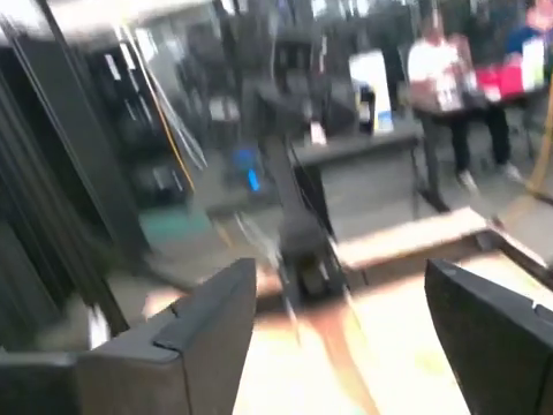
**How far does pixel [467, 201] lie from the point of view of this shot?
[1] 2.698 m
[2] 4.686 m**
[1]

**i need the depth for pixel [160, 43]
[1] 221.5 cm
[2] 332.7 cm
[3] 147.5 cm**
[2]

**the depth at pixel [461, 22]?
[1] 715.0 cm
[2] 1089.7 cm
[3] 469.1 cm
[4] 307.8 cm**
[4]

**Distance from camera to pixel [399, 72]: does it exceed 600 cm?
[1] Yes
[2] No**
[2]

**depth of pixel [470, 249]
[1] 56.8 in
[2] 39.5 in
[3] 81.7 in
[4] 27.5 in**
[4]

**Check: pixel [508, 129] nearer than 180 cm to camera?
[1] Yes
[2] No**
[2]

